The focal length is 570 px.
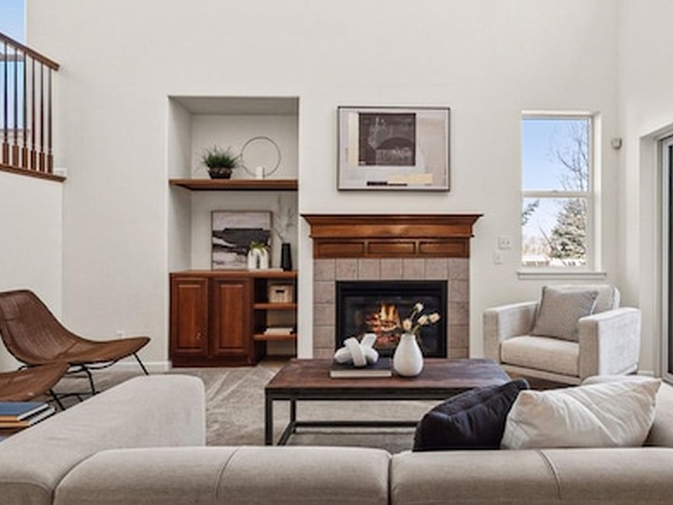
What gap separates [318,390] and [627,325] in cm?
251

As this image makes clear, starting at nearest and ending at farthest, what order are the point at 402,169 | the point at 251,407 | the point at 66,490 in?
1. the point at 66,490
2. the point at 251,407
3. the point at 402,169

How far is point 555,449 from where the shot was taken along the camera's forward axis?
139 cm

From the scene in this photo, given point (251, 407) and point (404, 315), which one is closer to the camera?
point (251, 407)

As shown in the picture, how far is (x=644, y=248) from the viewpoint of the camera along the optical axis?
14.9ft

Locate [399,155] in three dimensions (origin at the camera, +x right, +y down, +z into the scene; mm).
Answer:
(579, -883, 5155)

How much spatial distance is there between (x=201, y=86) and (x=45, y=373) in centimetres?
284

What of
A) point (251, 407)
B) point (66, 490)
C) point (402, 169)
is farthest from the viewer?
point (402, 169)

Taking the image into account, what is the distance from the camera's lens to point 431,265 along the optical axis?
5.06 metres

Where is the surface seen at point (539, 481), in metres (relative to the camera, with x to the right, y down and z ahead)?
(0.44, 0.50, 1.21)

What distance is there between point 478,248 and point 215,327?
97.6 inches

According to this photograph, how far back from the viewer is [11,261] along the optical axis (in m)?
4.69

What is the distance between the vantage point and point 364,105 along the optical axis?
519 cm

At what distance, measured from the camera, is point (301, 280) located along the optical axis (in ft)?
17.2

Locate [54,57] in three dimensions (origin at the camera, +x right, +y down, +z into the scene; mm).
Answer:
(-2483, -1738, 5372)

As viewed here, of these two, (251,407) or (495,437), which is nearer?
(495,437)

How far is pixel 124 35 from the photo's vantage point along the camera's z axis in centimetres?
533

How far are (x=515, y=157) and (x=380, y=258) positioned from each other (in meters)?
1.56

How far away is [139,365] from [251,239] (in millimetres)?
1522

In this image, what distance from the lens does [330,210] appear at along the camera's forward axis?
522 cm

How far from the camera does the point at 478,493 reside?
1.21 m

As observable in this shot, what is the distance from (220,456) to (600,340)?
308cm

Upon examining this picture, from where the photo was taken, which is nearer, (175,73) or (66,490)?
(66,490)
